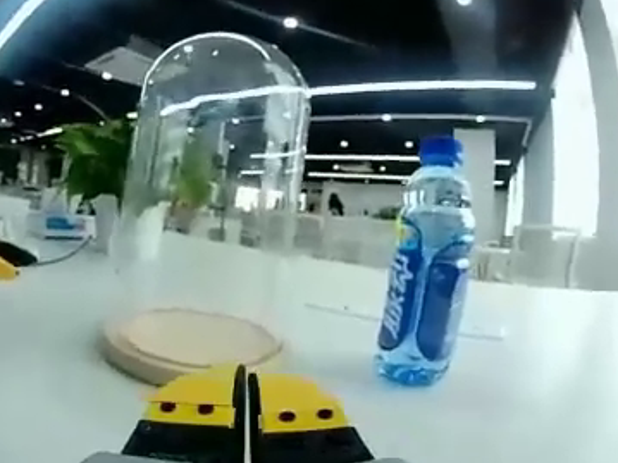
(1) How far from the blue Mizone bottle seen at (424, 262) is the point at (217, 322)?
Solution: Around 204 mm.
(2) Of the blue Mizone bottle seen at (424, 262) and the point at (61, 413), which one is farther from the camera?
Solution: The blue Mizone bottle seen at (424, 262), I'd say.
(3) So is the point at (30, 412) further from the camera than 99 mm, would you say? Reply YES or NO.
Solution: YES
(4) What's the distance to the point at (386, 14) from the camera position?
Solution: Around 2842 mm.
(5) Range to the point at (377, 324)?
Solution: I'd say 480 mm.
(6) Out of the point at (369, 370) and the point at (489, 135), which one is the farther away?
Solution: That would be the point at (489, 135).
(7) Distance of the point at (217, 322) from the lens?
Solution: Roughly 348 mm.
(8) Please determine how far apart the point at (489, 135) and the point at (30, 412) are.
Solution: My estimate is 5751 mm.
